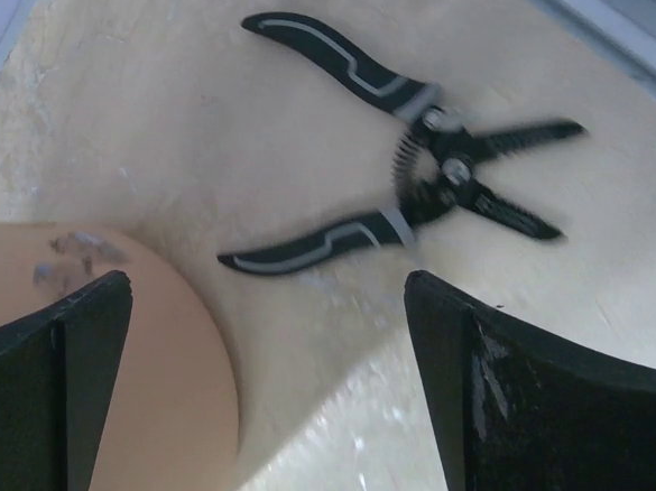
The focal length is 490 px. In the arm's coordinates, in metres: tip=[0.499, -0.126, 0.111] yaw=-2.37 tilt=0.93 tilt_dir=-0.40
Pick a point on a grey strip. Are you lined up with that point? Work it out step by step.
Grey strip: at (410, 110)
Spot straight below the gripper: (361, 250)
Offset right in the picture: about 0.024 m
Offset up in the picture: about 0.065 m
Picture right, in the arm's axes = (cos(yaw), sin(yaw)) = (cos(-2.37), sin(-2.37)) = (-0.717, -0.697)
Picture up, in the arm's axes = (-sin(yaw), cos(yaw)) = (0.697, -0.717)
Move = offset right * picture right + offset up * picture up = 0.024 * (-0.717, -0.697) + 0.065 * (0.697, -0.717) = (0.028, -0.063) m
New position = tip + move = (0.499, -0.126) + (0.028, -0.063) = (0.527, -0.189) m
Distance to move = sqrt(0.028^2 + (-0.063)^2) = 0.069 m
Lined up (within 0.02 m)? 0.069 >= 0.02, so no
